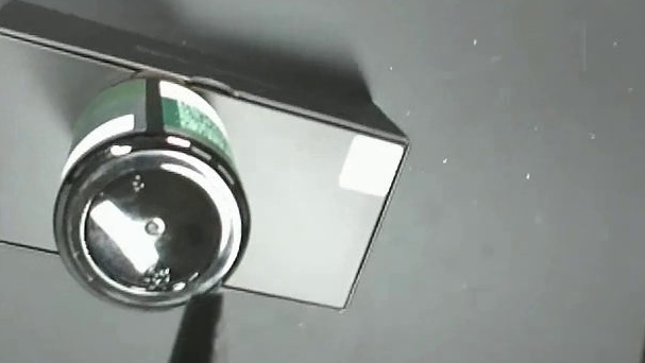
how far away is pixel (x=476, y=101) from the camera in this shot
Answer in cm. No need to be exact. 47
Is pixel (x=475, y=239) more remote from the camera than pixel (x=92, y=170)? yes
Looking at this photo, what's the depth of pixel (x=525, y=320)? Answer in cm. No need to be exact. 53
Guess how far pixel (x=74, y=177) is from the lens. Answer in cm. No need to be exact. 24
As seen in the photo, which lies farther from the camera: pixel (x=562, y=0) or pixel (x=106, y=53)? pixel (x=562, y=0)
For the log: distance between pixel (x=476, y=101) and pixel (x=475, y=239)? Answer in cm. No need to be exact. 9
How far is it from pixel (x=562, y=0) over to pixel (x=92, y=170)? Answer in cm. No need to be exact. 31
